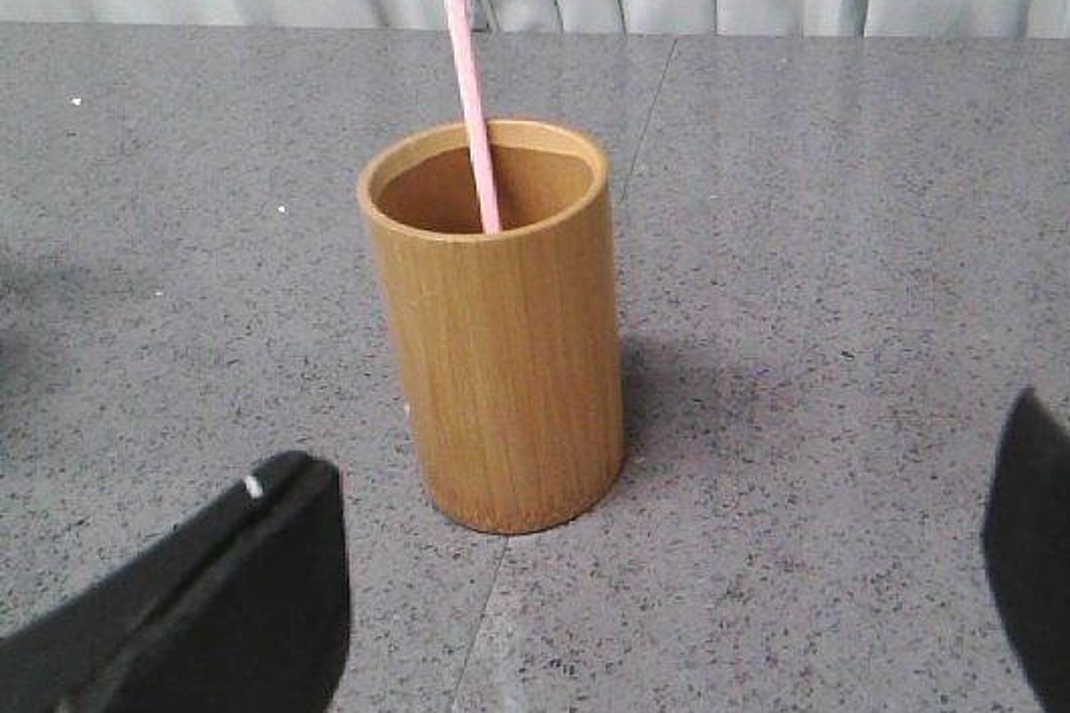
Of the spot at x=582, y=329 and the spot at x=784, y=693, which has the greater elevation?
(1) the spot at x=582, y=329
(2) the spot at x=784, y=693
1
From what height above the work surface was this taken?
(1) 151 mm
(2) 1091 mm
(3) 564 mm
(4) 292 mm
4
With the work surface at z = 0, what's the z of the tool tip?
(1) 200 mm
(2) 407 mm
1
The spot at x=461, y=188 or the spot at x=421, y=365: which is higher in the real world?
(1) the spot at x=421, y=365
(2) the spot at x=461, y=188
2
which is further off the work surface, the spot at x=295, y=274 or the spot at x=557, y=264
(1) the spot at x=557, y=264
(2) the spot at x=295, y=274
1
